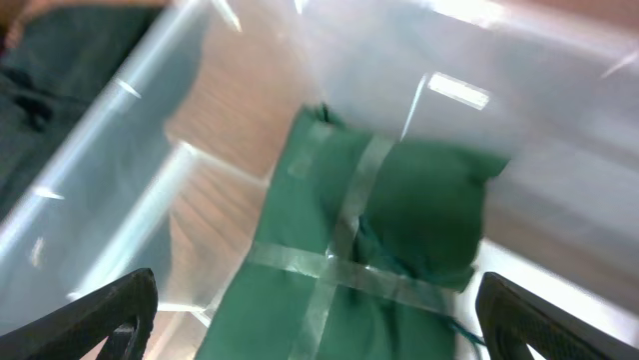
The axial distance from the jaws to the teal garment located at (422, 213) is 6.8 centimeters.
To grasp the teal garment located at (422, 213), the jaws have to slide right.
